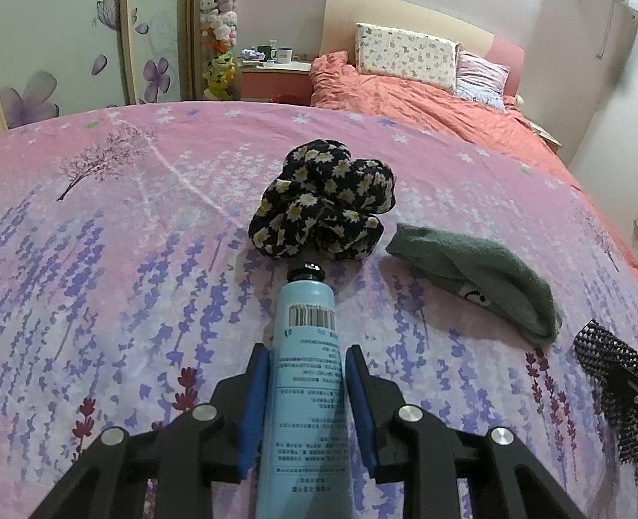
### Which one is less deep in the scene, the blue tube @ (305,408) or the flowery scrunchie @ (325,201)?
the blue tube

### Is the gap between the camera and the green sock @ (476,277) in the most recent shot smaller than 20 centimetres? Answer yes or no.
yes

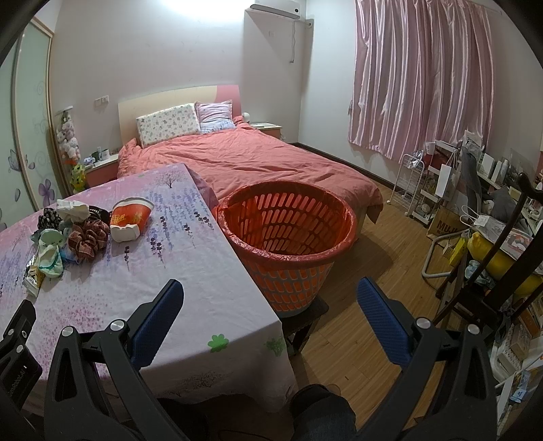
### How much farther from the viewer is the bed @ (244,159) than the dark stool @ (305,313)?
about 91.6 centimetres

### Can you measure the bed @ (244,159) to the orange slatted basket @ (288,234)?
about 96.2 centimetres

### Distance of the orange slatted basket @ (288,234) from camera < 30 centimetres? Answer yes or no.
no

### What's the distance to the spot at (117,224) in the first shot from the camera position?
about 17.1 centimetres

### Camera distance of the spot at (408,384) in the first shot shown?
about 12.7 centimetres

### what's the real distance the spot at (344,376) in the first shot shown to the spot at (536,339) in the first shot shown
about 12.3 centimetres

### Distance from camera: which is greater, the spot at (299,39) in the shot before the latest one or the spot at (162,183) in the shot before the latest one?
the spot at (299,39) in the shot before the latest one

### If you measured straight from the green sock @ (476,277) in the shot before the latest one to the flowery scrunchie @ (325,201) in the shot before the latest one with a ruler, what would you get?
about 8.7 centimetres

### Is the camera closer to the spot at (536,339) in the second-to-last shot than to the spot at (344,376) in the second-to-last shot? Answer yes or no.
no

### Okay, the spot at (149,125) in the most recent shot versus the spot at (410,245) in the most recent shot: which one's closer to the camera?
the spot at (410,245) in the most recent shot

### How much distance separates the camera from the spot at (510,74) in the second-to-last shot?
about 164.5 centimetres

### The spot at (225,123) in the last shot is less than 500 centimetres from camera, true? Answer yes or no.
yes

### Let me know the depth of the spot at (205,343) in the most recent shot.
about 18.5 centimetres

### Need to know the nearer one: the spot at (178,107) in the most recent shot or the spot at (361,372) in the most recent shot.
the spot at (361,372) in the most recent shot

